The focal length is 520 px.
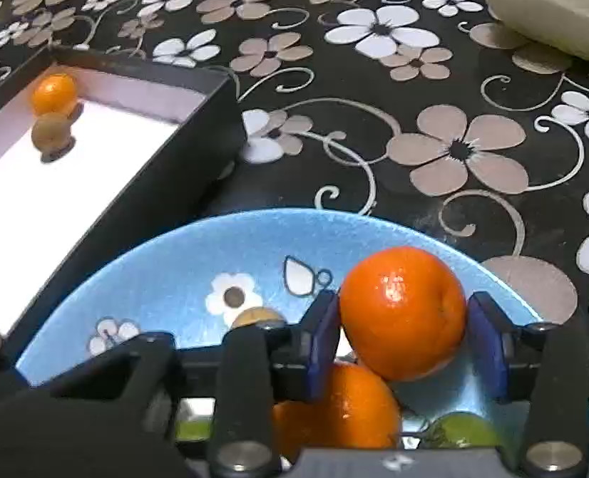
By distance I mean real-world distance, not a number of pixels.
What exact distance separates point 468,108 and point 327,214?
5.02 inches

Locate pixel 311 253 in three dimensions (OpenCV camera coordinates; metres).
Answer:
(0.006, 0.005, 0.202)

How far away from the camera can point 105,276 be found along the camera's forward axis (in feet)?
0.655

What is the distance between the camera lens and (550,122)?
255 millimetres

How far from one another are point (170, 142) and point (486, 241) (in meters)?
0.145

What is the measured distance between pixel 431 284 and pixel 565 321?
91 mm

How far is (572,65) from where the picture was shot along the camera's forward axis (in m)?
0.281

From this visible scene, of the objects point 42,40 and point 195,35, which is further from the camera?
point 42,40

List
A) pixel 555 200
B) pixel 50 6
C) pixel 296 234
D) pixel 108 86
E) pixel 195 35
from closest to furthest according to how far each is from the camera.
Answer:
pixel 296 234 < pixel 555 200 < pixel 108 86 < pixel 195 35 < pixel 50 6

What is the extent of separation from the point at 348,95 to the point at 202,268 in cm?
14.5

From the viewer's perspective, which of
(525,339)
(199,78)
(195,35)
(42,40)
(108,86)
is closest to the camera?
(525,339)

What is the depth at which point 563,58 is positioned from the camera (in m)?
0.288

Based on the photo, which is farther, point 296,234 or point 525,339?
point 296,234

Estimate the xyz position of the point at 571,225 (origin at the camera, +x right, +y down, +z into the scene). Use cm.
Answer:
(12.2, -0.4, 21.3)

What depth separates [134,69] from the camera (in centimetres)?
28.7

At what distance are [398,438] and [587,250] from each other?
0.423 feet

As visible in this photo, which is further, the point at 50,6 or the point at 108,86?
the point at 50,6

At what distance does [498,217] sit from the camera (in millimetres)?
224

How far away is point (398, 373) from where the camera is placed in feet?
0.437

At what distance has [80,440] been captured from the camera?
2.40 inches

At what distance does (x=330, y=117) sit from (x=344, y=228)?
110mm

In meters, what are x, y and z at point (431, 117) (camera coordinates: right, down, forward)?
(0.073, -0.065, 0.273)

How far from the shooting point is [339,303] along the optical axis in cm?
14.0
